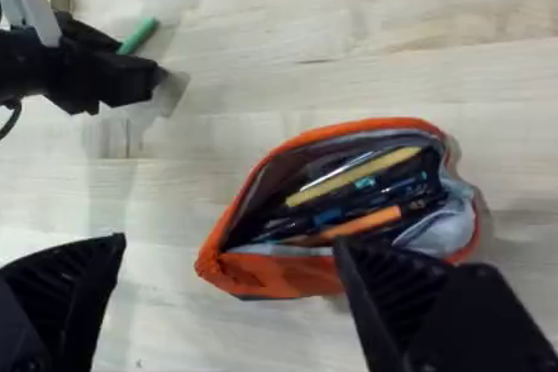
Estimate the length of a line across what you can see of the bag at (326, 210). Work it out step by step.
Physical span ≈ 19.0 cm
Edges: (204, 243), (453, 178)
Span in the image = sqrt((453 - 204)^2 + (243 - 178)^2) = 257 px
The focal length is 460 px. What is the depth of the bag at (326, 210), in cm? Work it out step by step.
Distance from the camera = focal length * physical span / span in the image = 460 * 19.0 / 257 = 34.0 cm
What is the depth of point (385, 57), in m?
0.398
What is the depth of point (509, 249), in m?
0.347
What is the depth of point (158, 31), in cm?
51.2
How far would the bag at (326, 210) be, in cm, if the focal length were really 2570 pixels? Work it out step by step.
Distance from the camera = focal length * physical span / span in the image = 2570 * 19.0 / 257 = 190.0 cm
